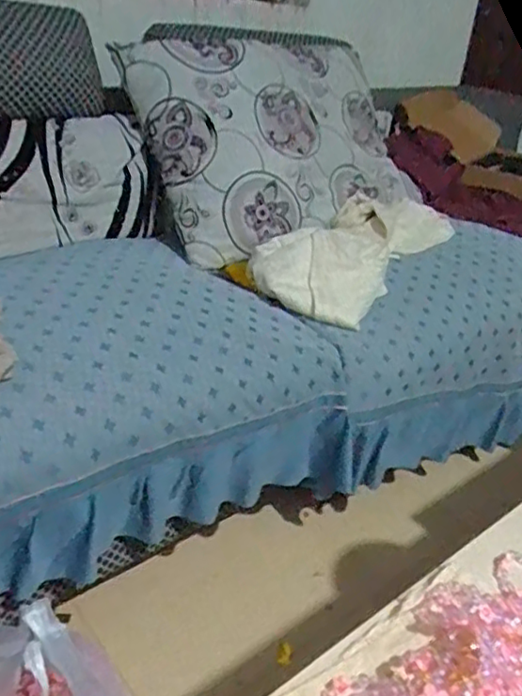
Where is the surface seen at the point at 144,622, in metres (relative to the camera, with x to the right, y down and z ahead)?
(-0.211, 0.496, 1.143)

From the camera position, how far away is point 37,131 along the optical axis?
1317 mm

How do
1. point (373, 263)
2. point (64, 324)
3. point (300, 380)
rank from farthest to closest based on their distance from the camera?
point (373, 263)
point (300, 380)
point (64, 324)

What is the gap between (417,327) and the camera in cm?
129.9

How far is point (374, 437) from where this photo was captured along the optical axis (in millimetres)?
1260

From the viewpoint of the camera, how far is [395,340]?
49.98 inches

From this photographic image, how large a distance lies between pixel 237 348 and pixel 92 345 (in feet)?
0.820

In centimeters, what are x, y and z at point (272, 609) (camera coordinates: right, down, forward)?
(2.1, 48.2, 116.1)

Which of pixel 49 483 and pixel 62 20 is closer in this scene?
pixel 49 483

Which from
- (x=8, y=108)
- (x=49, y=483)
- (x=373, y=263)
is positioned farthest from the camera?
(x=373, y=263)

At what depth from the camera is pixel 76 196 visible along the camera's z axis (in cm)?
136.6

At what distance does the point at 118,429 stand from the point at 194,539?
1.516 feet

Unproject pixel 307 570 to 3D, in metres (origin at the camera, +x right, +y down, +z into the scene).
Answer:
(0.090, 0.436, 1.236)

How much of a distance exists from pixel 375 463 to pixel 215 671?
0.497 m

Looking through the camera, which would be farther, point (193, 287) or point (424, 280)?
point (424, 280)

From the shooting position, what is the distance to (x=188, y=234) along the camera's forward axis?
4.641ft

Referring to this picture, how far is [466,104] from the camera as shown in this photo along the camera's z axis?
2426 mm

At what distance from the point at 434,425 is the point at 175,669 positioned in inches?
28.38

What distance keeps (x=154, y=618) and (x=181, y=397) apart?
45.1cm

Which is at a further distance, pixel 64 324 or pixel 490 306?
pixel 490 306

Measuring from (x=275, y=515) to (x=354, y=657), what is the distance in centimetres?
88.6

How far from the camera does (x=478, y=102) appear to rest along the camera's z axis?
2466 millimetres

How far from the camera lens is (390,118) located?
6.804 feet
